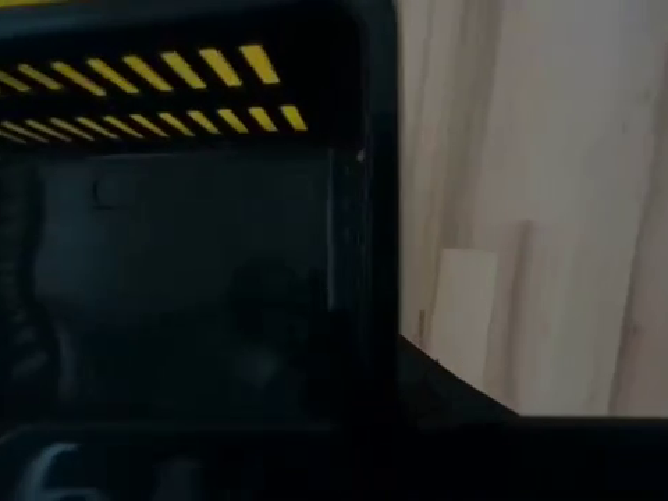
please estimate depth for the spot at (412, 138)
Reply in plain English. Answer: 13.6 in, roughly.
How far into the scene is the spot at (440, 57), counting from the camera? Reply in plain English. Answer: Close to 13.2 in.
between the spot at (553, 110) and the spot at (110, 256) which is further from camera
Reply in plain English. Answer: The spot at (553, 110).
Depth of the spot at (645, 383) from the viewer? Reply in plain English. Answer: It's about 13.5 in away.
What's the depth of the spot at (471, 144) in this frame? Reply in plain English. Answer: About 13.4 in.
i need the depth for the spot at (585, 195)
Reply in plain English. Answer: 13.1 in or so.
